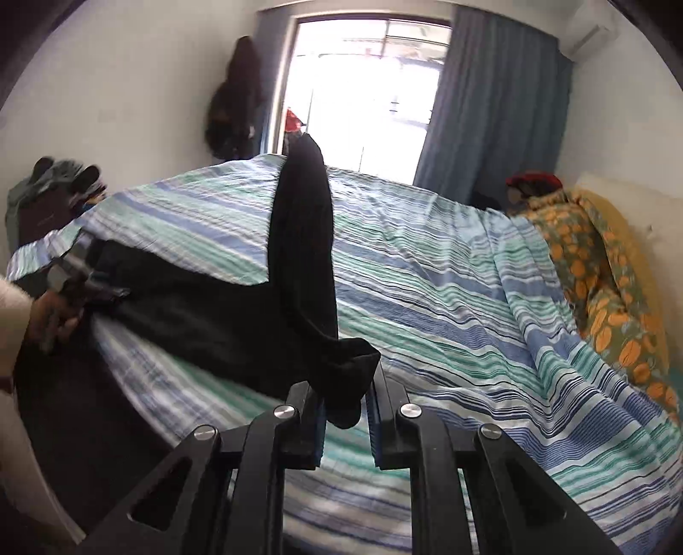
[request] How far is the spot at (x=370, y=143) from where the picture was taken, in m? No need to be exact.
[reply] About 2.36 m.
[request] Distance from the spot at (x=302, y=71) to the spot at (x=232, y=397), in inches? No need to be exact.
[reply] My estimate is 138 in.
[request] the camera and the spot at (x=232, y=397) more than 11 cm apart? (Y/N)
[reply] Y.
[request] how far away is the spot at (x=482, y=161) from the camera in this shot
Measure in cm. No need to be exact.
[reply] The depth is 175 cm.
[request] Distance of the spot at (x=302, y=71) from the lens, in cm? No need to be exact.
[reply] Depth: 230 cm.
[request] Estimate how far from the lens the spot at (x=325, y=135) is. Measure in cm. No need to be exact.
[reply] Maybe 267 cm.
